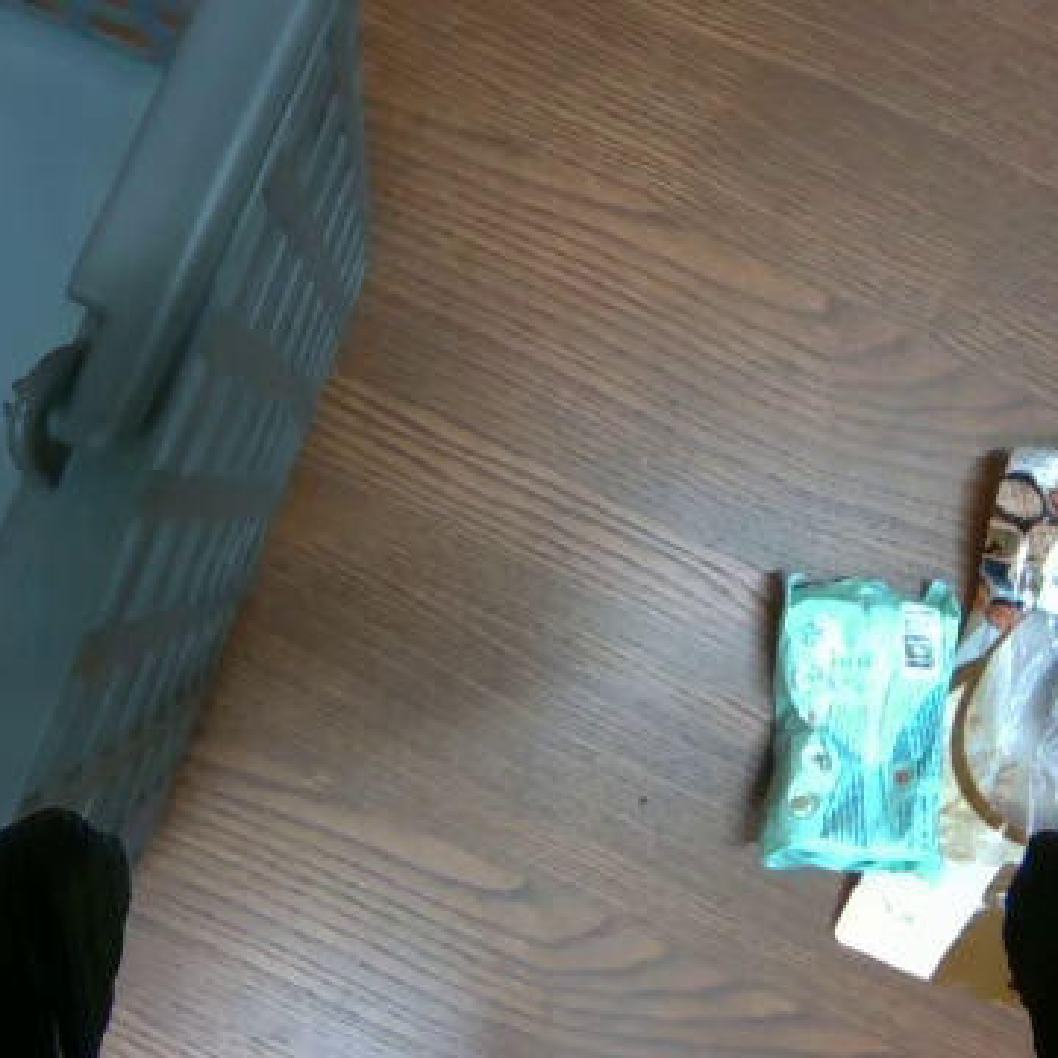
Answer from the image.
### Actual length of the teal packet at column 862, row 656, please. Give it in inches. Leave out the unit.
4.6

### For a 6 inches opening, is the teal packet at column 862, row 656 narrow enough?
yes

